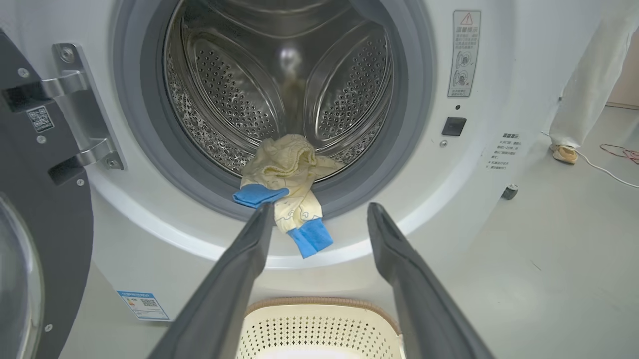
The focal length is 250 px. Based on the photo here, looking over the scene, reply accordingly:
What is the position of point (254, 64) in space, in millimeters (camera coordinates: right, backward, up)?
(-149, -576, 254)

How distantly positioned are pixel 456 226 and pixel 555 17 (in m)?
0.261

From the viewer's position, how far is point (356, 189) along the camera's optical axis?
1.087ft

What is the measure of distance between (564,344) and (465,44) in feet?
2.455

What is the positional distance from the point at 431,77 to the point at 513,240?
0.861m

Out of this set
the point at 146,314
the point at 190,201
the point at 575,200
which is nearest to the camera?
the point at 190,201

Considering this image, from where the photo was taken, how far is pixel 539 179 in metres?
1.171

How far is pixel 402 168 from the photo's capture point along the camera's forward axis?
1.044ft

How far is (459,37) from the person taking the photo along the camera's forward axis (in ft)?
0.755

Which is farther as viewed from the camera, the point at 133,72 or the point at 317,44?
the point at 317,44

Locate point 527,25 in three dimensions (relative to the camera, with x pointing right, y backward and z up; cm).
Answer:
(18.9, -21.2, 13.2)

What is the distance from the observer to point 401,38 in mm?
225

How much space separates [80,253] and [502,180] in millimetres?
505

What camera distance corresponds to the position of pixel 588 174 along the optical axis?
4.130 ft

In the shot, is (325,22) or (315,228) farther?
(325,22)

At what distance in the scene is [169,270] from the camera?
384 millimetres

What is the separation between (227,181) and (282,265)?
0.159 m

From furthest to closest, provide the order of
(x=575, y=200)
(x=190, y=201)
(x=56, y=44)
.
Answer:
1. (x=575, y=200)
2. (x=190, y=201)
3. (x=56, y=44)

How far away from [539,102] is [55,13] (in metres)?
0.475

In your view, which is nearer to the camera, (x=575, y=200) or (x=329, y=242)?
(x=329, y=242)

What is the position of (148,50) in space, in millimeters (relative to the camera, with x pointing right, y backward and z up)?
(-171, -242, 123)

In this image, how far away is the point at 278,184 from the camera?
39.4 cm

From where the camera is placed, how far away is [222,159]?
1.339ft
